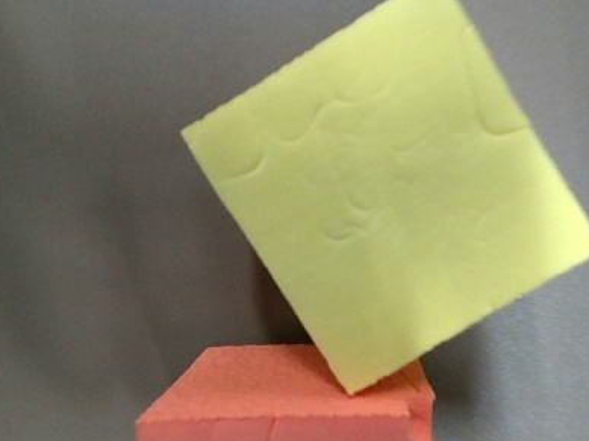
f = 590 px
**How far should the jaws open to grab the yellow block at (386, 175)? Reply in plain English.**
Probably around 5.5 centimetres.

